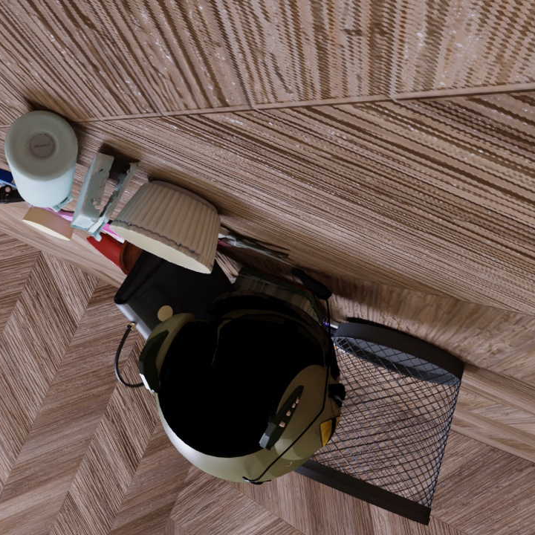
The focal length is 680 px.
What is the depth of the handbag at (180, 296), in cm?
91.5
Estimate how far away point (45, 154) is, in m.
0.669
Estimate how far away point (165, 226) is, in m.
0.675
